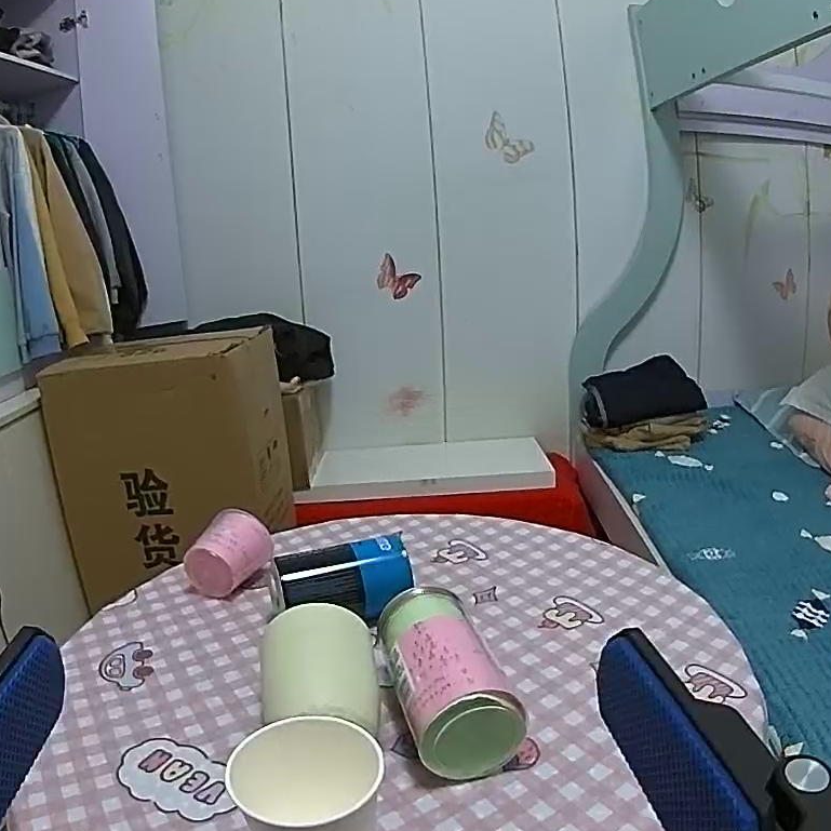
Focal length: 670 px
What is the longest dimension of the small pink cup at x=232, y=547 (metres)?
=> 0.091
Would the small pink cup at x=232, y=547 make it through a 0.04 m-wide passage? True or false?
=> False
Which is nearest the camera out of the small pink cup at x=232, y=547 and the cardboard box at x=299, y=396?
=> small pink cup
